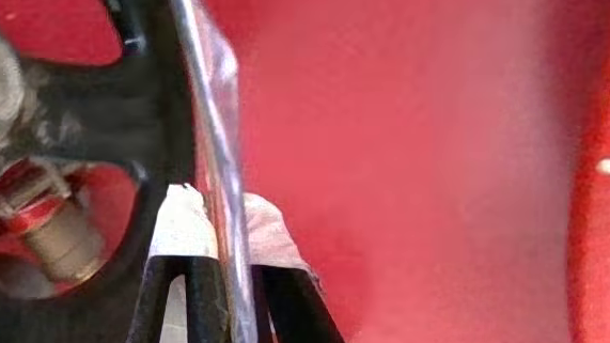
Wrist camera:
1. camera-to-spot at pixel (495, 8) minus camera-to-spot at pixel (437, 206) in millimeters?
Approximately -41mm
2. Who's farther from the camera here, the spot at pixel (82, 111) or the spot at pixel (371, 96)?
The spot at pixel (371, 96)
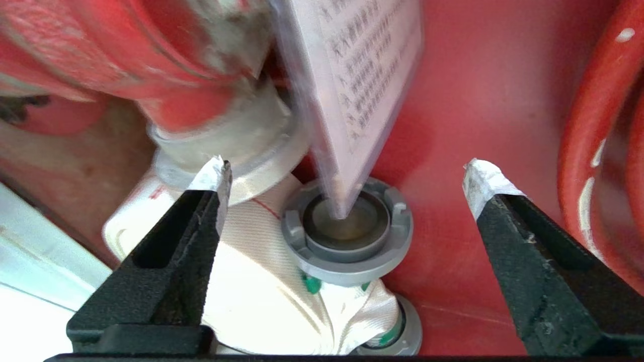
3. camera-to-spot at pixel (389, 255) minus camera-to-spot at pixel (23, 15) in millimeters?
Approximately 116mm
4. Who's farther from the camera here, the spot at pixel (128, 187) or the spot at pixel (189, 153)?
The spot at pixel (128, 187)
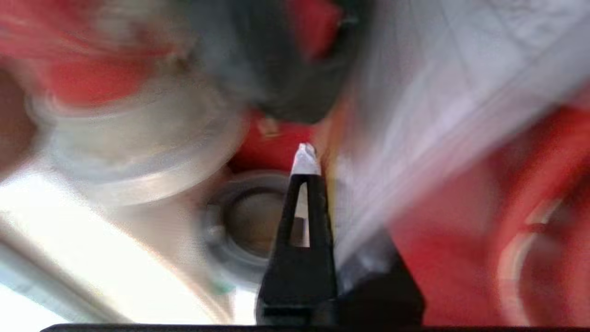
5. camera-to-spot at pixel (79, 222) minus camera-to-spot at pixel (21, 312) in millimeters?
Approximately -56mm
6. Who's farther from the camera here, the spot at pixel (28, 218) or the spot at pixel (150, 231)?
The spot at pixel (28, 218)
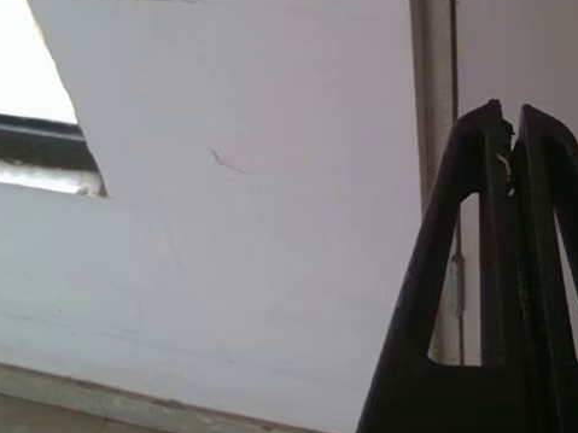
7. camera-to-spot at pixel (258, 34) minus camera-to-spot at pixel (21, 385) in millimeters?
Approximately -694mm
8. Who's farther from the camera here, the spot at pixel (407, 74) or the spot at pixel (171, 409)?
The spot at pixel (171, 409)
